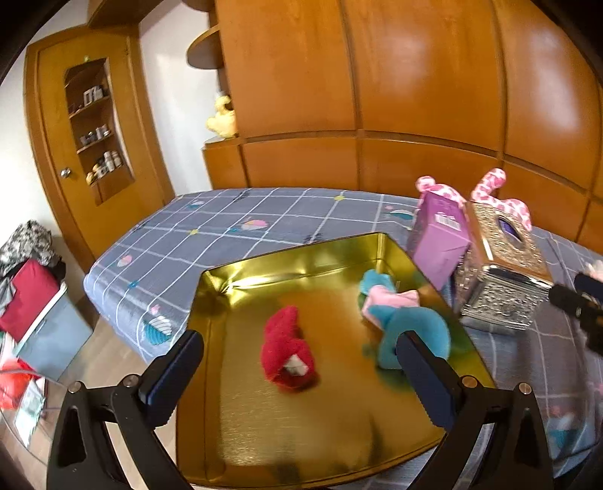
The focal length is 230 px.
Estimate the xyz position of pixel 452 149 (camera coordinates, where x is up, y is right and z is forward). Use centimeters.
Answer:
(27.9, 37.3, 42.4)

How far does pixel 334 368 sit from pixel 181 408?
0.16 m

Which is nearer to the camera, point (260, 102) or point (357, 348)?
point (357, 348)

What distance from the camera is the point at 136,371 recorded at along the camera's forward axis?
0.76 m

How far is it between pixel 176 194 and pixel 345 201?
5.767 feet

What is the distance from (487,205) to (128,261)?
30.09 inches

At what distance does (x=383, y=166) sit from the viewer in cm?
54.0

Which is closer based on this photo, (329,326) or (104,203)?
(329,326)

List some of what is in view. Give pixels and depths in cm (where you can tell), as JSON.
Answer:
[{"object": "gold tin tray", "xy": [301, 426], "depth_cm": 18.2}, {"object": "purple carton", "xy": [441, 237], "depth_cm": 23.6}, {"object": "red plush", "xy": [288, 354], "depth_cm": 20.0}, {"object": "tissue box", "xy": [501, 270]}, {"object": "pink cloth", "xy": [392, 297], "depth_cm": 23.5}]

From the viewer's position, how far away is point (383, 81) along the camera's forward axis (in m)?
0.40

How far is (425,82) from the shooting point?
0.35 m

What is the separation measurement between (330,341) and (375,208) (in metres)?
0.34

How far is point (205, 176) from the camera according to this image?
151.1cm

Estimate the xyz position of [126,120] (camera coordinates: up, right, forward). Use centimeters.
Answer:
(108.1, -130.9, 112.2)

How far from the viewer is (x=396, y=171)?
0.53 metres

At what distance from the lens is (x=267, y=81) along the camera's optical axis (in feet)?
1.64

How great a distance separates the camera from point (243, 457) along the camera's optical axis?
0.515ft

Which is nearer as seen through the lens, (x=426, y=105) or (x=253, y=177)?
(x=426, y=105)
